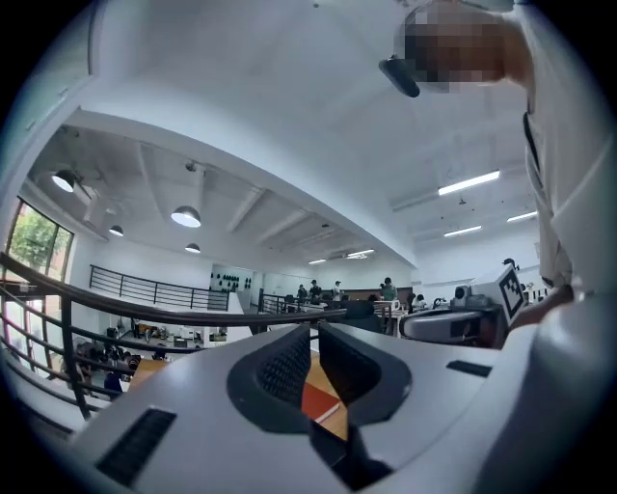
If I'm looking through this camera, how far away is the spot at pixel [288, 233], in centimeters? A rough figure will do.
587
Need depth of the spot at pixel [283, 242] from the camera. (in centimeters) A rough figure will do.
667
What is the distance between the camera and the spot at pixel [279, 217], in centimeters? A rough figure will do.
492
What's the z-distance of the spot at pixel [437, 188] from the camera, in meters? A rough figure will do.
2.89
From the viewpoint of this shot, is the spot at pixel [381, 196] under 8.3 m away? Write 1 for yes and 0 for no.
1
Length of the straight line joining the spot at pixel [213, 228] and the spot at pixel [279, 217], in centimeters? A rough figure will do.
327
